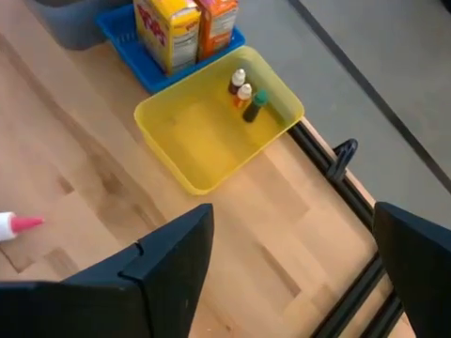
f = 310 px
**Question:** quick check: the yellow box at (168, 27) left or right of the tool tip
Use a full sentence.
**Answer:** In this image, the yellow box at (168, 27) sits on the gripper's left.

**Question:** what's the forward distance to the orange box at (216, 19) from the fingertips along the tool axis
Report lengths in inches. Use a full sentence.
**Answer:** The gripper's remaining advance to be level with the orange box at (216, 19) is 11.3 in.

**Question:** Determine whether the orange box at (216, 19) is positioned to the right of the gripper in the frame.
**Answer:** no

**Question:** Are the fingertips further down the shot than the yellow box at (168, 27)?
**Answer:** Yes.

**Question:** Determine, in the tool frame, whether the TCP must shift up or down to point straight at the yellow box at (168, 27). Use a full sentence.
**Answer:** To aim directly at the yellow box at (168, 27), the end effector must shift, in its own frame, up.

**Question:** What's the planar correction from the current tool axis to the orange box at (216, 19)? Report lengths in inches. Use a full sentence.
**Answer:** To center the orange box at (216, 19) on the tool axis, the gripper moves 2.9 in to the left and 3.6 in up.

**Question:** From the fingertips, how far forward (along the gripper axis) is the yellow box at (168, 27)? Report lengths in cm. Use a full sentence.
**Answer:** To be level with the yellow box at (168, 27), the gripper must still advance 26.2 cm.

